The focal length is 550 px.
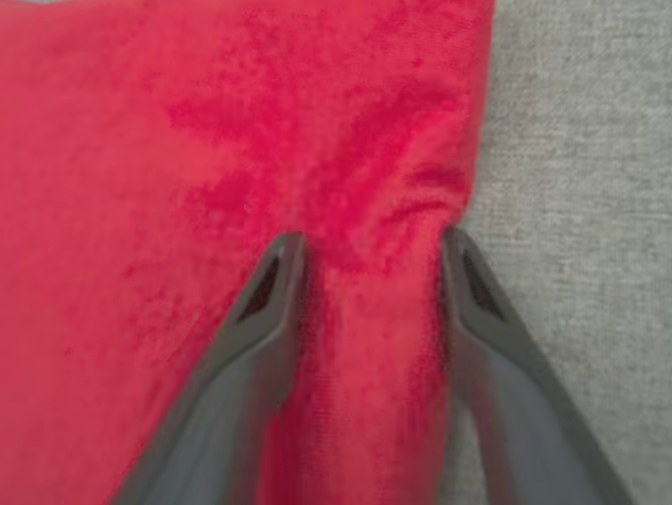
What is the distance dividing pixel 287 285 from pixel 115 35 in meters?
0.07

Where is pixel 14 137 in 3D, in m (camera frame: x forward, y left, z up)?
(0.120, 0.071, 0.025)

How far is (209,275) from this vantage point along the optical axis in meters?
0.10

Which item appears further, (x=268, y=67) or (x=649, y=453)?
(x=268, y=67)

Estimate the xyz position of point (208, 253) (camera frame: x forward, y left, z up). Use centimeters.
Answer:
(10.6, 2.5, 0.0)

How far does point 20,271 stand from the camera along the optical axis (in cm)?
11.4

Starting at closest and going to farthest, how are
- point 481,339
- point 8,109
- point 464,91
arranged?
point 481,339 < point 464,91 < point 8,109

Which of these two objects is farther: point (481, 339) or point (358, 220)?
point (358, 220)

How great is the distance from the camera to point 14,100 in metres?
0.12

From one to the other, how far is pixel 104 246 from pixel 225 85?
0.04 meters

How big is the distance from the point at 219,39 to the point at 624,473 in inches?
4.28

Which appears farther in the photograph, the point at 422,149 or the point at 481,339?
the point at 422,149

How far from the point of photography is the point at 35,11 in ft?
0.41

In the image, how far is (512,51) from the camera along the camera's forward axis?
0.11 metres

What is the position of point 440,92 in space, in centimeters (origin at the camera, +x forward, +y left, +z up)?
(10.0, -2.0, 3.0)

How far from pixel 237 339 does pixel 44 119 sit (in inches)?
2.96

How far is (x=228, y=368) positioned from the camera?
0.252ft

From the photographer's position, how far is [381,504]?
92 millimetres

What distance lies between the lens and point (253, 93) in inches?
4.32

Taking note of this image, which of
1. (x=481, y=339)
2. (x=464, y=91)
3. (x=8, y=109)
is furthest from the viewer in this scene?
(x=8, y=109)

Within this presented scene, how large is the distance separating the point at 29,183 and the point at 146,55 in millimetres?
37

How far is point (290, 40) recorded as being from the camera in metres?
0.11

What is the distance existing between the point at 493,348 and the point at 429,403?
2.2cm
